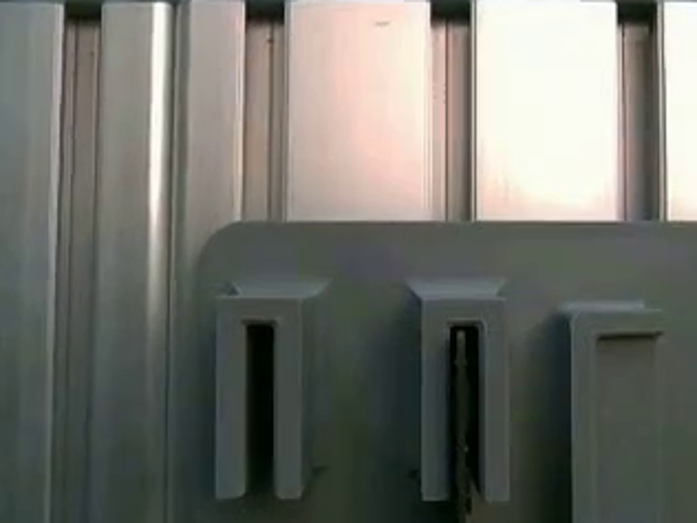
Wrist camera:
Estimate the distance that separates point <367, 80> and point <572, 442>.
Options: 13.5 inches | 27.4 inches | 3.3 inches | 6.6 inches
3.3 inches
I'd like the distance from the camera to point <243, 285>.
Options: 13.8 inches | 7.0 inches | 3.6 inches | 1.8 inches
7.0 inches
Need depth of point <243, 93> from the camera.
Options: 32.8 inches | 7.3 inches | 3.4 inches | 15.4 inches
7.3 inches
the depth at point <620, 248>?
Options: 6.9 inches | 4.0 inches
6.9 inches
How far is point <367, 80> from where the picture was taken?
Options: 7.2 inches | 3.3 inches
7.2 inches
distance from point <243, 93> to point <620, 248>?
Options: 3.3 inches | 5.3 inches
3.3 inches
